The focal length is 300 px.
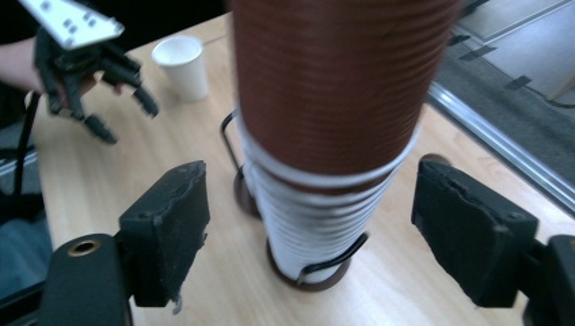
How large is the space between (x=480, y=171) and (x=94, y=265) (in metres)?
0.490

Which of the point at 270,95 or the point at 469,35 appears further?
the point at 469,35

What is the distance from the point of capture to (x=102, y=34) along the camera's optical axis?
0.300 meters

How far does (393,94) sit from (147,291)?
0.091 meters

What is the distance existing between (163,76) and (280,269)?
43.2cm

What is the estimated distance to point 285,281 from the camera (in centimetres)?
34.7

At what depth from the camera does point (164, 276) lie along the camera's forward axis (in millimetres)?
70

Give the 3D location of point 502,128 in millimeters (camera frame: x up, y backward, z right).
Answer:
(149, -1268, 935)

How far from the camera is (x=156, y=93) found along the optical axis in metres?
0.544

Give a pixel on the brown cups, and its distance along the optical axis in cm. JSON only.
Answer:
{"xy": [339, 67], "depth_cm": 8.8}

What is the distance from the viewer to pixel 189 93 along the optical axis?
507 millimetres

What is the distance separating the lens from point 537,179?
1081 millimetres

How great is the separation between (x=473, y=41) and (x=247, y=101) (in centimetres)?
192.9

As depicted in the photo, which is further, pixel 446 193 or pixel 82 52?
pixel 82 52

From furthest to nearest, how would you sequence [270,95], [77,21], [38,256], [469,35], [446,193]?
[469,35] > [38,256] > [77,21] > [270,95] > [446,193]

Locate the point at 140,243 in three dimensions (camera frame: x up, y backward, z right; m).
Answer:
(-0.018, -0.066, -0.033)

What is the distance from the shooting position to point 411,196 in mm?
411

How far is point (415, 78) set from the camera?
0.314 feet
